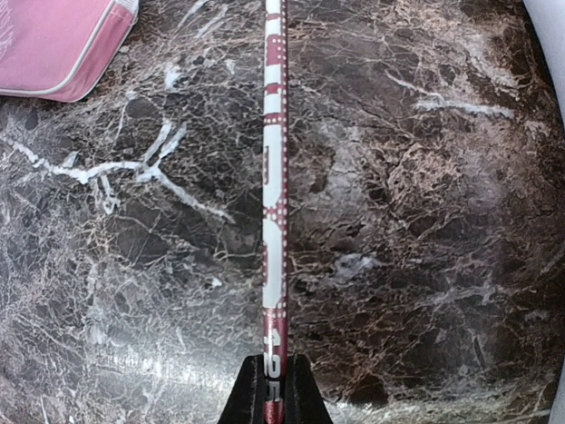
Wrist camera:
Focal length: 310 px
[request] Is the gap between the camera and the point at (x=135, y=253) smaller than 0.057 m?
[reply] no
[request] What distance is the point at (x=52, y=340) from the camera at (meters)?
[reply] approx. 0.139 m
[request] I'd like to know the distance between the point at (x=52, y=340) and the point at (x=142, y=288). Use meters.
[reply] approx. 0.085 m
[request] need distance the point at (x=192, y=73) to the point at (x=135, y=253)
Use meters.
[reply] approx. 0.089 m
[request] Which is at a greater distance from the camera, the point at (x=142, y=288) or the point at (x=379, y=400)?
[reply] the point at (x=142, y=288)
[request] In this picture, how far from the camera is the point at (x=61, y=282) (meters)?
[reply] approx. 0.139 m
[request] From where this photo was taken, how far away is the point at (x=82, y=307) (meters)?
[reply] approx. 0.135 m
